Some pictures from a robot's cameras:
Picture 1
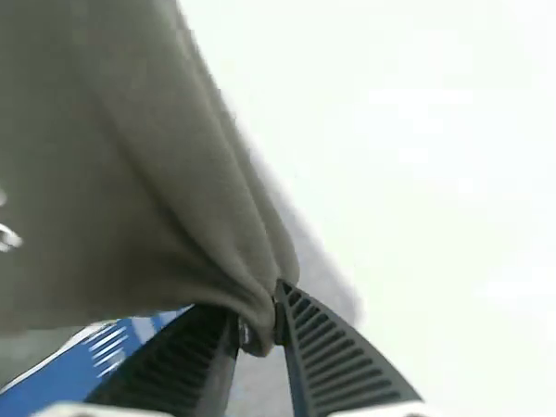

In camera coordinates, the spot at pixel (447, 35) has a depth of 38.2 centimetres.
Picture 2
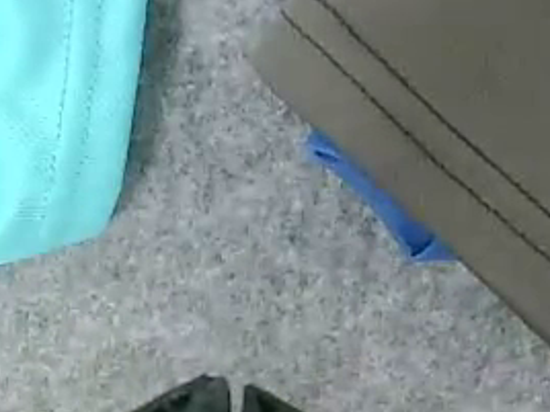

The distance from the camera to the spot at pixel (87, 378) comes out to 24.8 centimetres.
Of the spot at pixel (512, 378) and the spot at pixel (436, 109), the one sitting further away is the spot at pixel (512, 378).
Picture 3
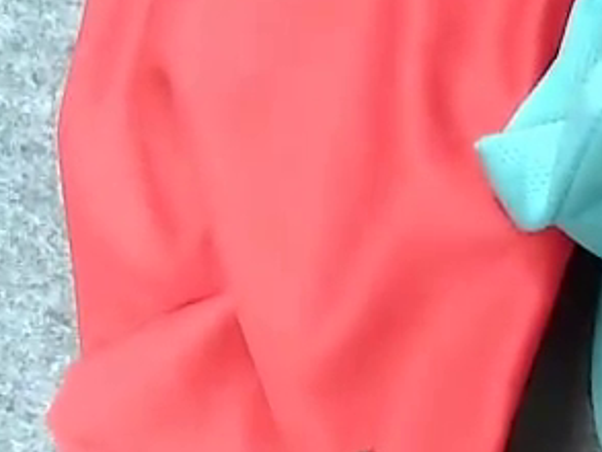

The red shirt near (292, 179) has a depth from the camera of 20.2 centimetres.
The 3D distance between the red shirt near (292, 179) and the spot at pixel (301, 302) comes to 2.6 centimetres.
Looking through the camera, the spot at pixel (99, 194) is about 25.9 centimetres away.
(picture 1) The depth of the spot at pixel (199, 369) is 9.0 centimetres.
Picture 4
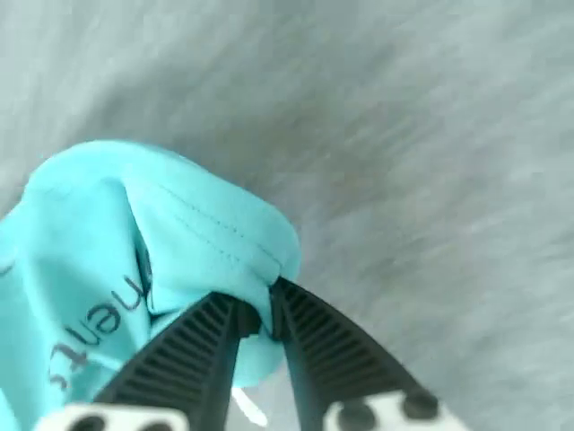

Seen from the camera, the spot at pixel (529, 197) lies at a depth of 18.9 centimetres.
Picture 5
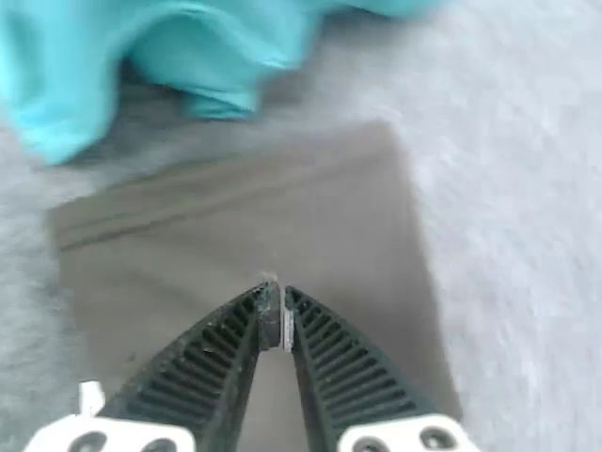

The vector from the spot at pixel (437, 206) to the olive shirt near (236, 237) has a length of 11.4 centimetres.
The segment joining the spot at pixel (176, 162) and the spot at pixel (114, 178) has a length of 2.8 centimetres.
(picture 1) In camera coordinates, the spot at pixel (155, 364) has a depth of 9.0 centimetres.
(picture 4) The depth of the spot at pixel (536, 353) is 20.1 centimetres.
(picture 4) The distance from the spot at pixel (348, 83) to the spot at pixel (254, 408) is 17.5 centimetres.
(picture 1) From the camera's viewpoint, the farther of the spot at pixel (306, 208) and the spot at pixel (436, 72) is the spot at pixel (306, 208).
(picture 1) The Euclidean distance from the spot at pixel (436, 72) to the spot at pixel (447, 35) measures 3.4 centimetres.
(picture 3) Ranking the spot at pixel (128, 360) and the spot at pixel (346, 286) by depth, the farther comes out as the spot at pixel (128, 360).
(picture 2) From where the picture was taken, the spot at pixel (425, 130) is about 17.9 centimetres away.
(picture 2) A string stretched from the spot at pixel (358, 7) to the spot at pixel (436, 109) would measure 2.4 centimetres.
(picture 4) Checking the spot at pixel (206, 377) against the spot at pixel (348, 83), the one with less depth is the spot at pixel (206, 377).
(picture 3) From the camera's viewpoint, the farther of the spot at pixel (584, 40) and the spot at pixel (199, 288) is the spot at pixel (199, 288).
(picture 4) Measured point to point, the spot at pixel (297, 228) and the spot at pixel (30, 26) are 16.4 centimetres apart.
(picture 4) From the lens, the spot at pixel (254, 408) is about 22.0 centimetres away.
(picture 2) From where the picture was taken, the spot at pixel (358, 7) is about 17.7 centimetres away.
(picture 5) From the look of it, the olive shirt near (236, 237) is 21.1 centimetres from the camera.
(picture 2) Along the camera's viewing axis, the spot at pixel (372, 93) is 17.9 centimetres out.
